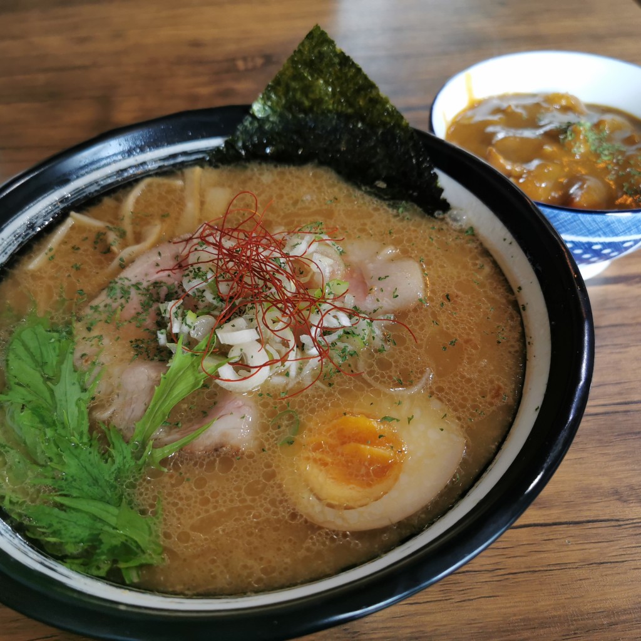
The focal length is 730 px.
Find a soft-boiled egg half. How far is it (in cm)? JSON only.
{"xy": [372, 463], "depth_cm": 20.7}
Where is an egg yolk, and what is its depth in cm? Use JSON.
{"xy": [351, 460], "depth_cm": 20.7}
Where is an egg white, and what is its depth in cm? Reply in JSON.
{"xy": [412, 479], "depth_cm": 20.3}
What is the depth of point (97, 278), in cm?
25.4
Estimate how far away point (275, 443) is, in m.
0.215
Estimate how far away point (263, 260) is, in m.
0.241
